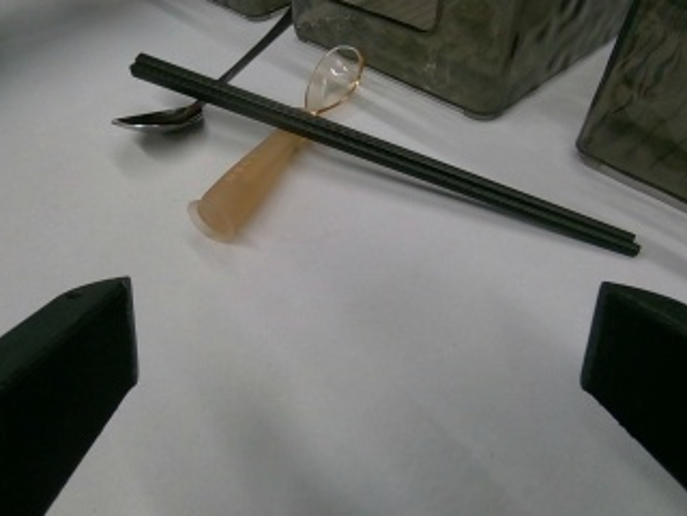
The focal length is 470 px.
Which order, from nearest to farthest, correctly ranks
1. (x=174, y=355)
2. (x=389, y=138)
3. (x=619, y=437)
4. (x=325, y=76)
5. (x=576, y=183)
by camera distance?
(x=619, y=437)
(x=174, y=355)
(x=576, y=183)
(x=389, y=138)
(x=325, y=76)

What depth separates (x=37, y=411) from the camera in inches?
2.27

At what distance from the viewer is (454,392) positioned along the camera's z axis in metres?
0.138

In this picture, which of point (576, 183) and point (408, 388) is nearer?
point (408, 388)

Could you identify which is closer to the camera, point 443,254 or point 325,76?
point 443,254

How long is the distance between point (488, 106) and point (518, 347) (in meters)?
0.121

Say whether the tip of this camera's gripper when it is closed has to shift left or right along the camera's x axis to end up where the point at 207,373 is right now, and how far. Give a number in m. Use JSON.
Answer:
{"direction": "left", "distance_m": 0.045}

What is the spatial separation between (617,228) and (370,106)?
0.125m

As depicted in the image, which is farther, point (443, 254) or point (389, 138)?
point (389, 138)

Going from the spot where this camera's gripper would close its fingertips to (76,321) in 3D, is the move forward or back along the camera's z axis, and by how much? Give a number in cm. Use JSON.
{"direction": "back", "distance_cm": 4.5}

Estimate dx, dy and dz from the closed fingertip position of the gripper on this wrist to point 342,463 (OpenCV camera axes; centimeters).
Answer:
(-0.1, 4.7, 1.4)

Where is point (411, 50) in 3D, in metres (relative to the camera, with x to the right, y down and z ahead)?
(0.032, -0.101, 0.229)

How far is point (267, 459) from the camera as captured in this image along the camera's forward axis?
129mm

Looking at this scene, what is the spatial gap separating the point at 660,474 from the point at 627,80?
0.420ft

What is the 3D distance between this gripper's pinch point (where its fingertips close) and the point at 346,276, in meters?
0.056

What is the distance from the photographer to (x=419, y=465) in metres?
0.126

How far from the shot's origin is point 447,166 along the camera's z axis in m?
0.189

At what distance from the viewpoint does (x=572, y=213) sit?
0.573ft

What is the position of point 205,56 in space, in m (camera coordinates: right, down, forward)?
(-0.088, -0.127, 0.288)

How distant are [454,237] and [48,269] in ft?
0.527

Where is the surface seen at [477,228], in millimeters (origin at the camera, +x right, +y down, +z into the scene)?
(50, -11, 179)

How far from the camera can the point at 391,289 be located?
0.164 metres

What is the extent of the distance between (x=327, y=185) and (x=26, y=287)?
0.419ft

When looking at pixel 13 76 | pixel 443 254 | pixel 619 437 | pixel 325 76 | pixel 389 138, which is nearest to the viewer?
pixel 619 437

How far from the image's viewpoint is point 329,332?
15.4 centimetres

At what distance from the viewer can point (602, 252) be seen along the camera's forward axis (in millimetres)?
169
